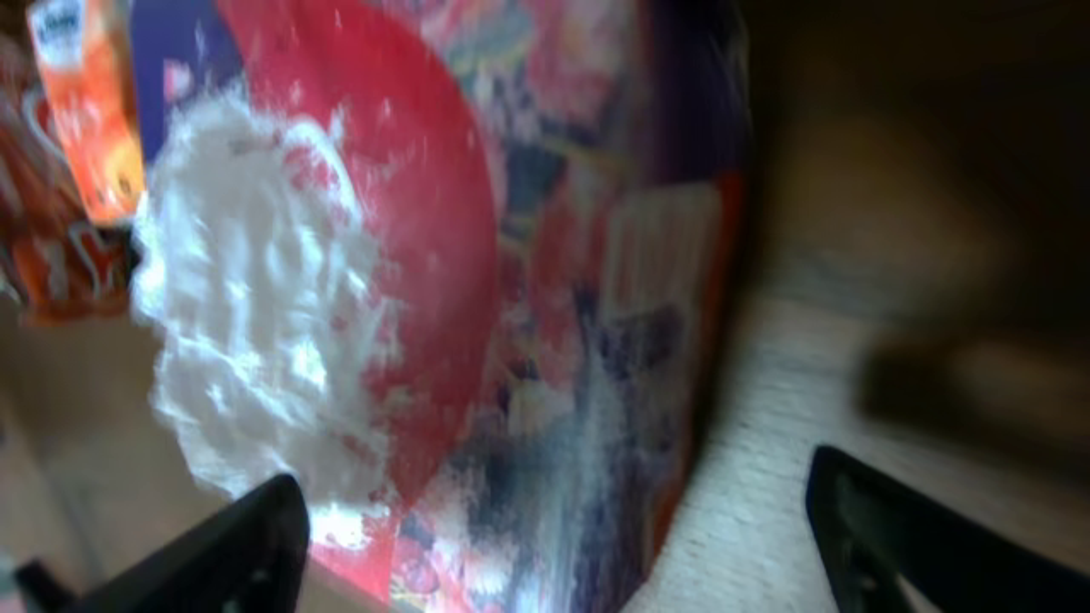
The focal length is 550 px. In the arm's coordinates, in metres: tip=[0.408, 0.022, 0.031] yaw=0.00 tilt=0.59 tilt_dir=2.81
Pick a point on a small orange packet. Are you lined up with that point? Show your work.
Small orange packet: pixel (77, 26)
Going straight down, the gripper lands at: (538, 507)
Offset right in the image ≈ -0.170 m
Offset up in the image ≈ 0.098 m
Image right, in the arm's axes = (cos(yaw), sin(yaw)) = (cos(0.00), sin(0.00)) = (1.000, 0.000)
Image up, in the arm's axes = (-sin(yaw), cos(yaw)) = (0.000, 1.000)
Move = offset right × image right + offset up × image up = -0.170 × (1.000, 0.000) + 0.098 × (0.000, 1.000) = (-0.170, 0.098) m
Target = tip + move = (0.408, 0.022) + (-0.170, 0.098) = (0.238, 0.120) m
Distance to move = √((-0.170)² + 0.098²) = 0.196 m
Lined up (within 0.02 m)? 0.196 ≥ 0.02, so no
